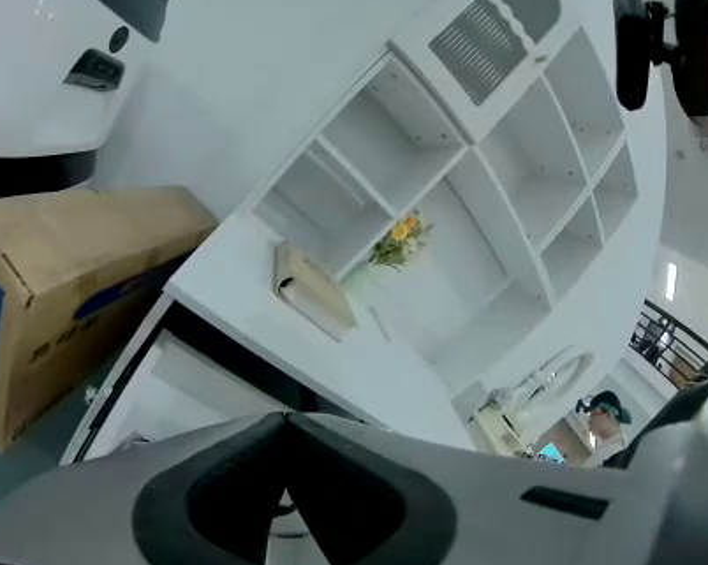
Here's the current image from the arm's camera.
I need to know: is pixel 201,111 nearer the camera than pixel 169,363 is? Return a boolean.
False

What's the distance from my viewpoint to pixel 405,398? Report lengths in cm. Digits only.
58.0

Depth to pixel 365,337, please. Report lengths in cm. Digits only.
67.5

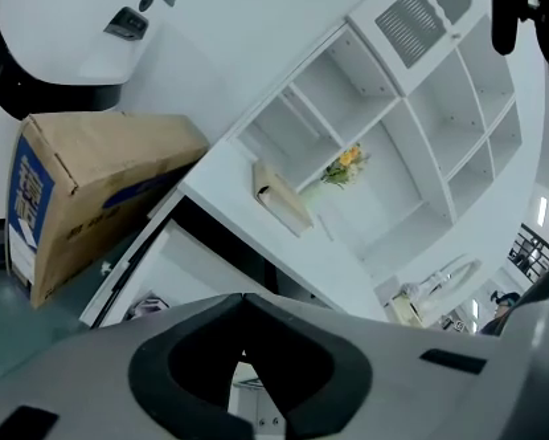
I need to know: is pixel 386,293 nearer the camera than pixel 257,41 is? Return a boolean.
False

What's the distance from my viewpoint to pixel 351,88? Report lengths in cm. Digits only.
70.8

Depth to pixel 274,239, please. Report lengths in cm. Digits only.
38.5

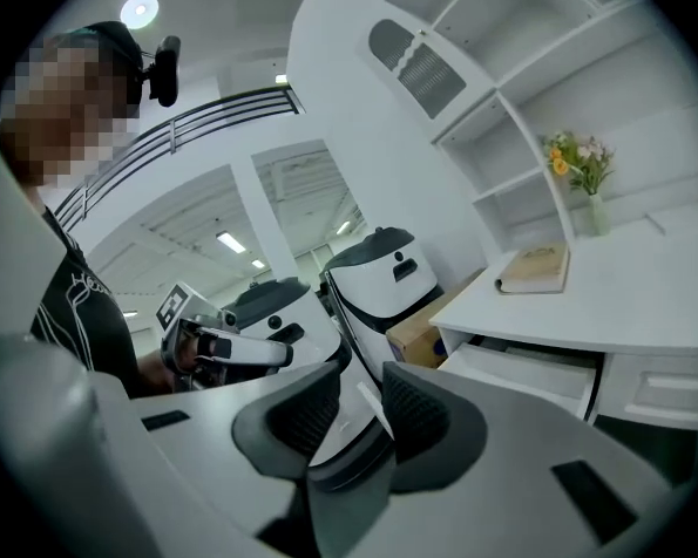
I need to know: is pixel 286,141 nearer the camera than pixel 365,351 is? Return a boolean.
False

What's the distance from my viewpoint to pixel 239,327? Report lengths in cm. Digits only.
61.4

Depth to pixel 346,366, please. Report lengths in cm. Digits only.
81.1

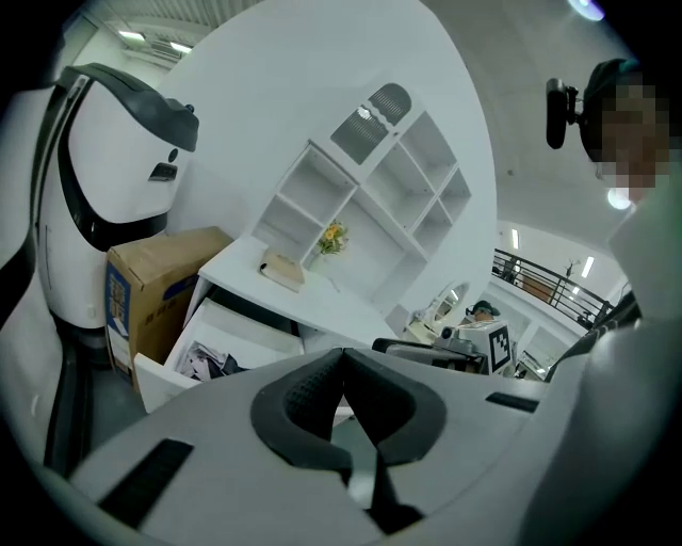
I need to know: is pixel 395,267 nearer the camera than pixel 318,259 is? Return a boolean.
False

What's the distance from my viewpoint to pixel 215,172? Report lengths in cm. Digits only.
66.1

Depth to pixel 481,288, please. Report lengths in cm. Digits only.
203.4

